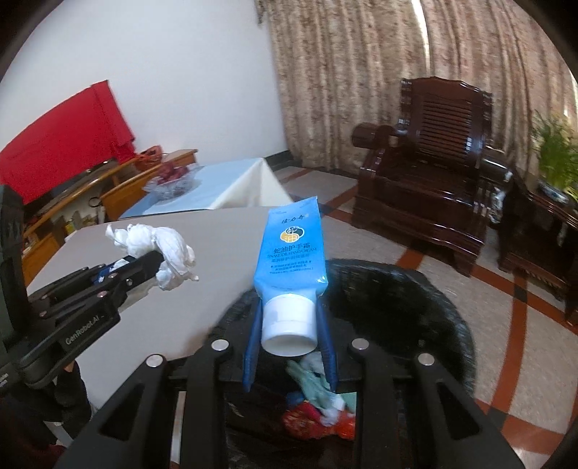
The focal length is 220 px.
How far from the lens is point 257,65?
73.70 inches

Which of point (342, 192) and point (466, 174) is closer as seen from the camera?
point (466, 174)

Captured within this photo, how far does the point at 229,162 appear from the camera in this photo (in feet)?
3.68

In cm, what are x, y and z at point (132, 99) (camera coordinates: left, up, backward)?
(132.9, 124.4, -119.8)

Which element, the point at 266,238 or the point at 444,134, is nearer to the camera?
the point at 266,238

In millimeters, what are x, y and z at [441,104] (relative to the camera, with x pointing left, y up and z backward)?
(-1036, 971, -1009)

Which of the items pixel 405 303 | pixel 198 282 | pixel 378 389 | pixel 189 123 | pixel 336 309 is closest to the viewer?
pixel 378 389

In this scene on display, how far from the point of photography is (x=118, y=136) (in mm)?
1044

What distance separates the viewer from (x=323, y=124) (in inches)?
79.14

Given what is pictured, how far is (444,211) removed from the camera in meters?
0.85

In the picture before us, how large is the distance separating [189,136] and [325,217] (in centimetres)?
148.5

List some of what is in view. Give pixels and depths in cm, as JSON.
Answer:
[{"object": "tissue", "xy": [163, 249], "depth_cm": 14.8}, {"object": "white cloth", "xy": [224, 188], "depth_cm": 79.4}, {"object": "black-lined trash bin", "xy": [426, 289], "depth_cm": 26.4}, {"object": "blue hand-cream tube", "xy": [293, 245], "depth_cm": 15.1}]

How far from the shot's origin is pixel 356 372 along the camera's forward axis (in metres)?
0.07

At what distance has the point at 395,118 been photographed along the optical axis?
4.782 ft

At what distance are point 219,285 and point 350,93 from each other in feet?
6.56

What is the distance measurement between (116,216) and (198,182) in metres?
0.84

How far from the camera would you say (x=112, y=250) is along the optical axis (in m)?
0.57

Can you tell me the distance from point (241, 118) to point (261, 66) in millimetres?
728
